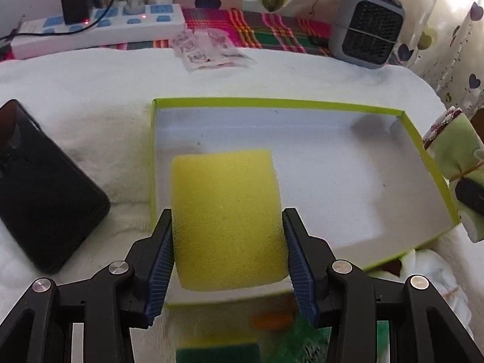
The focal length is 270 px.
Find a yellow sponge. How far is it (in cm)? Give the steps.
Location: (228, 221)
Edge pixels: (173, 225), (280, 216)
Size in the image = sqrt((280 - 173)^2 + (225 - 216)^2) = 107 px
True size ≈ 4.4 cm
Distance from the camera = focal length * true size / size in the image = 270 * 4.4 / 107 = 11.1 cm
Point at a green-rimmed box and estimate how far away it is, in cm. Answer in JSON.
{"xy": [396, 112], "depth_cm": 26.8}
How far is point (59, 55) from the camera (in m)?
0.260
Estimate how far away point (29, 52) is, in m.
0.271
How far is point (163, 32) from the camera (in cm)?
33.0
